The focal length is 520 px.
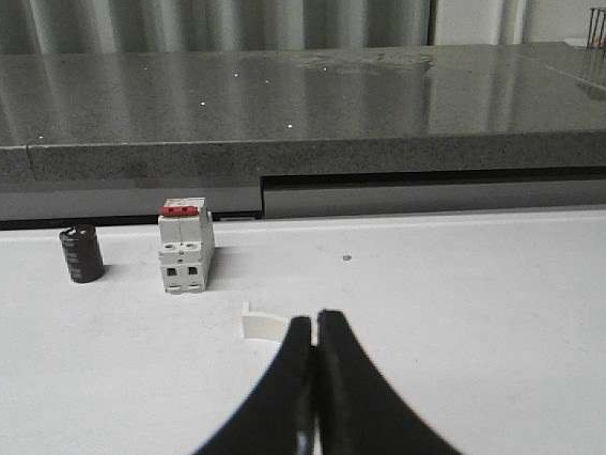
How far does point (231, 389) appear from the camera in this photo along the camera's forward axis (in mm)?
369

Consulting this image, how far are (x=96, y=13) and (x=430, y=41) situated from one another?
0.658 m

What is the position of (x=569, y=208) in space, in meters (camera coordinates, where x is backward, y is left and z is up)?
(-0.601, -0.305, 0.022)

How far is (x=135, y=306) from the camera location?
456 millimetres

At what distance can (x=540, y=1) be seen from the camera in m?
1.040

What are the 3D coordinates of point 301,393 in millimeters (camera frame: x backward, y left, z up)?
(-82, 0, -26)

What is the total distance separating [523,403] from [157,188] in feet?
1.326

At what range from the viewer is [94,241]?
0.481m

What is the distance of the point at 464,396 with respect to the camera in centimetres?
35.5

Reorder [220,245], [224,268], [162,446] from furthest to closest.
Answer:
[220,245], [224,268], [162,446]

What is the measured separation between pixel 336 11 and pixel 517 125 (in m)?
0.599

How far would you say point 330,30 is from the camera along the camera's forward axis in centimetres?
106.2

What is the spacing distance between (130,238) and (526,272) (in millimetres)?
396

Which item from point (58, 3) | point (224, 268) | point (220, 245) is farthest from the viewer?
point (58, 3)

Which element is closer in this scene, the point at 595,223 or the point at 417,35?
the point at 595,223

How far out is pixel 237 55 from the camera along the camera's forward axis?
3.276 ft

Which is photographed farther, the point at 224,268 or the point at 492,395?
the point at 224,268

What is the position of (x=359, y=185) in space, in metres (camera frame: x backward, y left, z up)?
(-0.587, -0.064, 0.047)

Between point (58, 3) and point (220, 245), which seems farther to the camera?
point (58, 3)

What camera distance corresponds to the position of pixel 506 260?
1.660ft

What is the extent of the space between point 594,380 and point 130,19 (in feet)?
3.300

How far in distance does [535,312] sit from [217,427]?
269 millimetres

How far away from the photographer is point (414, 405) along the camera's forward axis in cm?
35.0
